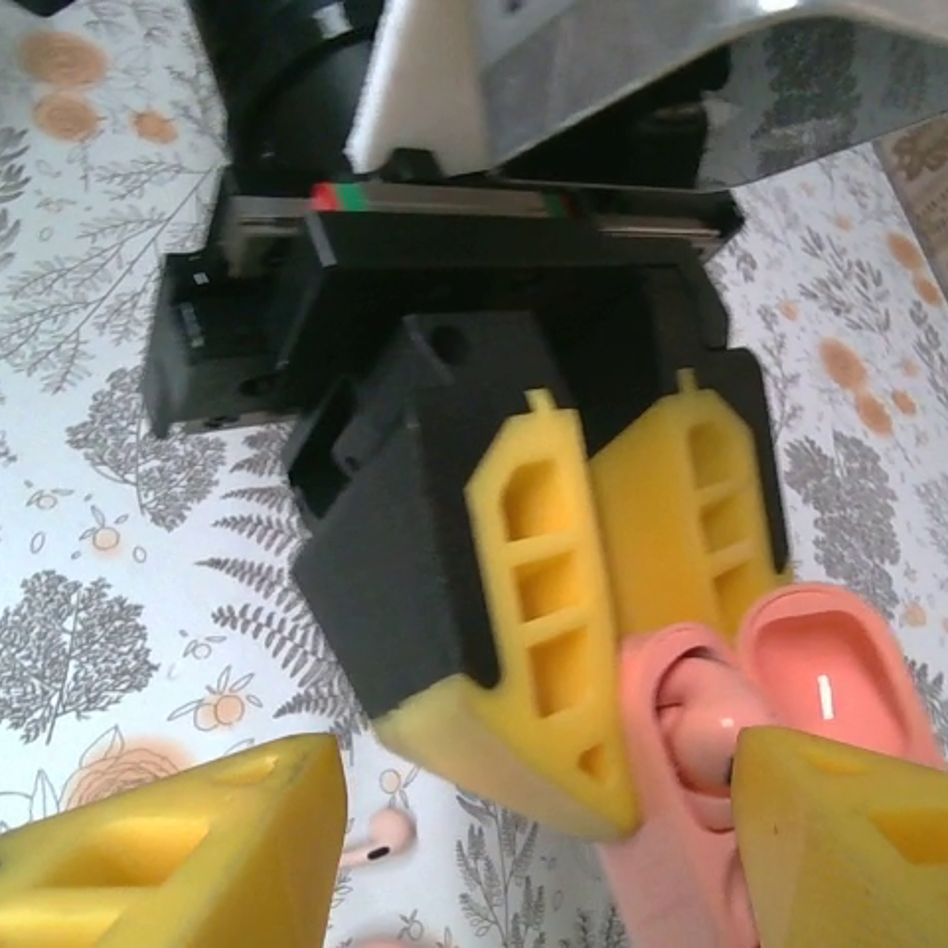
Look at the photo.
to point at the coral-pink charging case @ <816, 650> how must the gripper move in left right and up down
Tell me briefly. You'd go 0.039 m to the right and 0.003 m up.
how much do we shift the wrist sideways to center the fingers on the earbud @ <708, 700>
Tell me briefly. Just about 0.023 m to the right.
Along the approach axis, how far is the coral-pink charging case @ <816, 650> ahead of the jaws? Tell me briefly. 0.018 m more.
